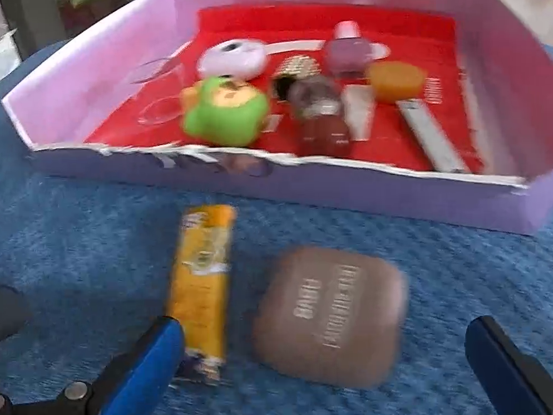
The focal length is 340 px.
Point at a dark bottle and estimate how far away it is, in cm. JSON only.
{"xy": [322, 112], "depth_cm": 16.7}
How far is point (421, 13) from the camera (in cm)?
24.8
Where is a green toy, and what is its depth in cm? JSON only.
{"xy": [223, 110], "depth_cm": 15.6}
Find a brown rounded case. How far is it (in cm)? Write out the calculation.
Pixel: (330, 316)
Endpoints: (261, 300), (400, 332)
Apparent size = sqrt((400 - 261)**2 + (332 - 300)**2) = 143 px
Physical size ~ 4.7 cm
Depth = focal length * physical size / apparent size = 340 * 4.7 / 143 = 11.2 cm
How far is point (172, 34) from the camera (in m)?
0.29
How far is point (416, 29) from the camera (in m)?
0.26
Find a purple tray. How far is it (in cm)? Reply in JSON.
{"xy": [378, 188], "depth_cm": 13.1}
